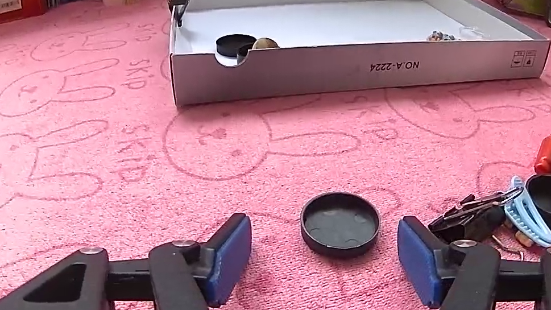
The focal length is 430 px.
how wide is the black round lid, more than 1cm? Yes or no?
Answer:
Yes.
Distance between the open white box at pixel 357,74 and the light blue clip at pixel 531,213 please
Round it.
Answer:
15cm.
Distance from camera: which is greater, the open white box or the black binder clip at pixel 465,216?
Answer:
The open white box.
Depth estimate for the black round lid, please. Round it.
Answer:
18cm.
